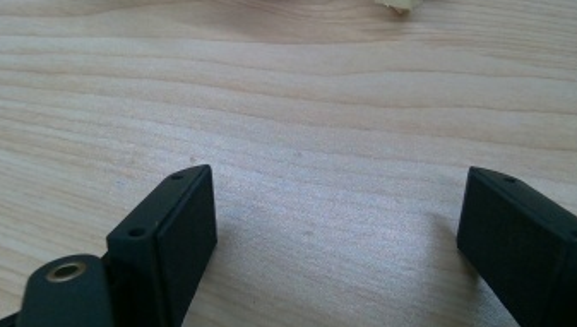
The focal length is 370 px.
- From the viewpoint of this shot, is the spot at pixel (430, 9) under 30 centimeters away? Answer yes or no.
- Yes
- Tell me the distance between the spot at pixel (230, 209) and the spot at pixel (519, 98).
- Straight line: 10.5 centimeters.
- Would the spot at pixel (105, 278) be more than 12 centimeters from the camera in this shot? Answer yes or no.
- No
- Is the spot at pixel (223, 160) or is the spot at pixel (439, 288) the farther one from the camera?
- The more distant is the spot at pixel (223, 160).
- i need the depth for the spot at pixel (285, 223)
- 10.6 centimeters or so.
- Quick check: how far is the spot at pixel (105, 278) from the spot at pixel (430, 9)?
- I get 15.0 centimeters.
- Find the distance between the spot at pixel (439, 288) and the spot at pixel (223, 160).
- Just about 7.3 centimeters.
